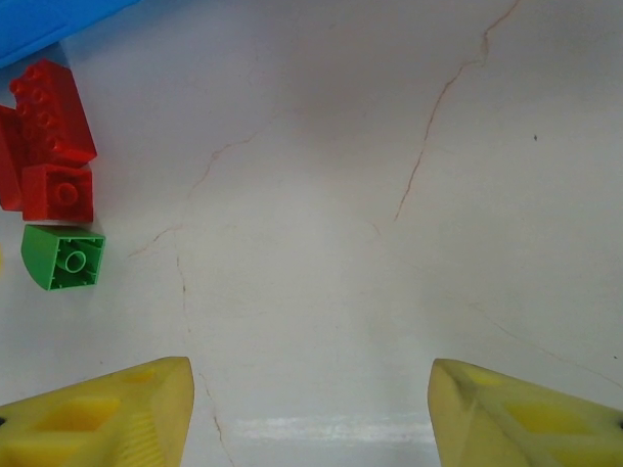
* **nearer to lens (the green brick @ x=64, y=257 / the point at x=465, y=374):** The point at x=465, y=374.
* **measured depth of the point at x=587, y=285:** 156 mm.
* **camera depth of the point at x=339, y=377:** 190 mm.
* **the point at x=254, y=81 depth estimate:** 208 mm.
